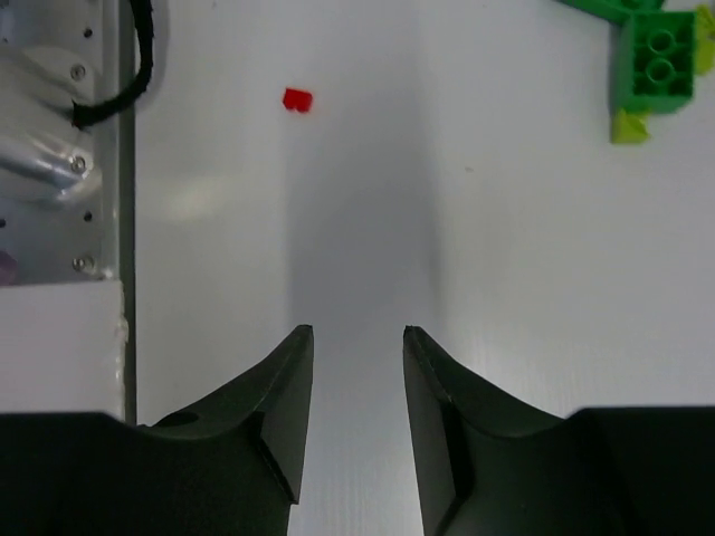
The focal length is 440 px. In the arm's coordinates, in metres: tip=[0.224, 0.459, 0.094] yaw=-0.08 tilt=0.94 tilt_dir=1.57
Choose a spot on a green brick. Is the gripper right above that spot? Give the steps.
Green brick: pixel (654, 77)
Spot straight below the gripper: (380, 326)
Error right in the image ≈ 0.148 m
Error up in the image ≈ 0.130 m
Image right, in the arm's axes = (cos(yaw), sin(yaw)) = (cos(-0.08), sin(-0.08)) = (0.997, -0.080)
Image up, in the arm's axes = (-sin(yaw), cos(yaw)) = (0.080, 0.997)
Move = error right × image right + error up × image up = 0.148 × (0.997, -0.080) + 0.130 × (0.080, 0.997) = (0.158, 0.118) m
New position = tip + move = (0.224, 0.459) + (0.158, 0.118) = (0.382, 0.577) m
Distance to move = √(0.158² + 0.118²) = 0.197 m
Lined up (within 0.02 m)? 0.197 ≥ 0.02, so no
